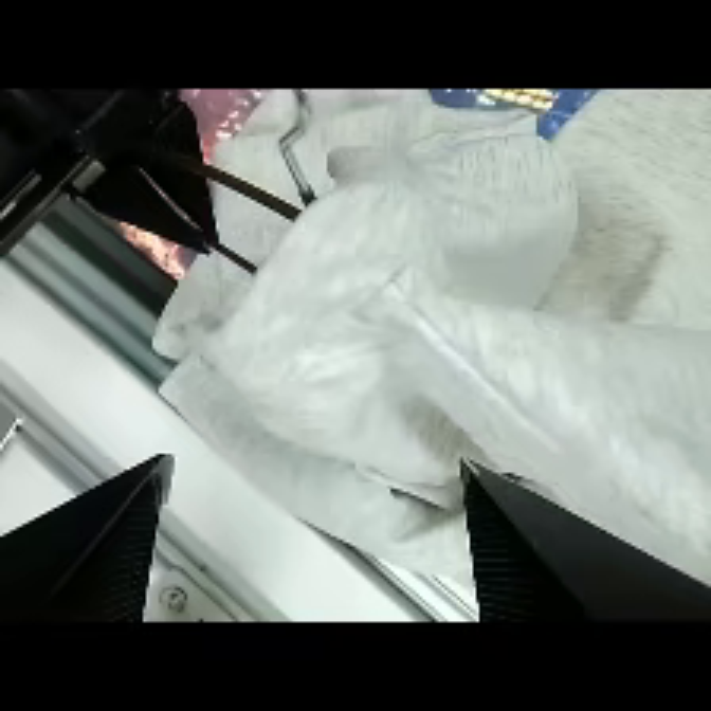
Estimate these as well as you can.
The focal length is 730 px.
(1) How far away from the viewer does pixel x=280, y=474 sit? Reply in plain English.
Solution: 49.0cm.
(2) Is pixel x=255, y=122 nearer than 100cm to the camera or not?
Solution: Yes.
(3) Where along the depth axis is pixel x=372, y=119, counting from the camera? Reply in plain English.
Solution: It's roughly 45.3cm from the lens.
(4) Would you say pixel x=134, y=249 is behind pixel x=493, y=119, depth-wise, from the camera's view?
Solution: Yes.
(5) How far into the scene is pixel x=20, y=376, counting from the camera? Reply in plain English.
Solution: Approximately 57.9cm.
